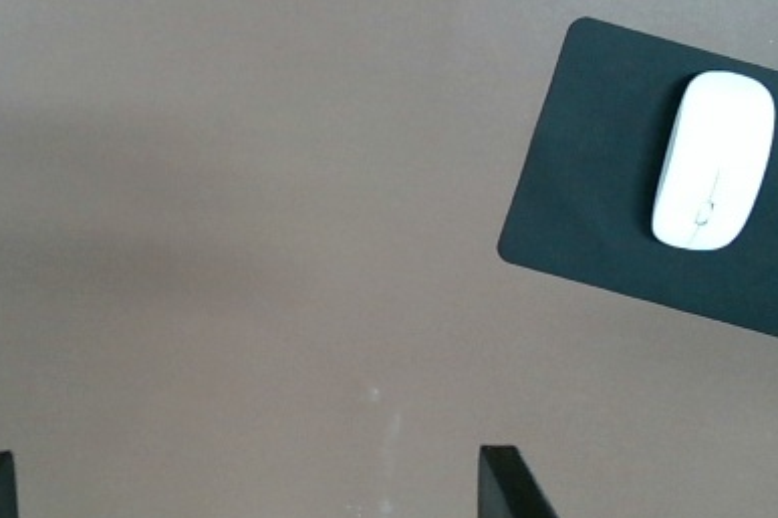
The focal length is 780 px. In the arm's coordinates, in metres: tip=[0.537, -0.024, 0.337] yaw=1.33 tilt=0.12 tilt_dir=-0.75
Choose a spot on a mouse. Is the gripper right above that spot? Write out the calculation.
Mouse: at (710, 188)
Where the gripper would land: (316, 160)
Error right in the picture ≈ 0.240 m
Error up in the picture ≈ -0.016 m
Picture right, in the arm's axes = (cos(yaw), sin(yaw)) = (cos(1.33), sin(1.33)) = (0.238, 0.971)
Picture up, in the arm's axes = (-sin(yaw), cos(yaw)) = (-0.971, 0.238)
Move = error right × picture right + error up × picture up = 0.240 × (0.238, 0.971) + (-0.016) × (-0.971, 0.238) = (0.073, 0.229) m
Target = tip + move = (0.537, -0.024) + (0.073, 0.229) = (0.610, 0.205) m
Distance to move = √(0.073² + 0.229²) = 0.240 m
Lined up (within 0.02 m)? 0.240 ≥ 0.02, so no
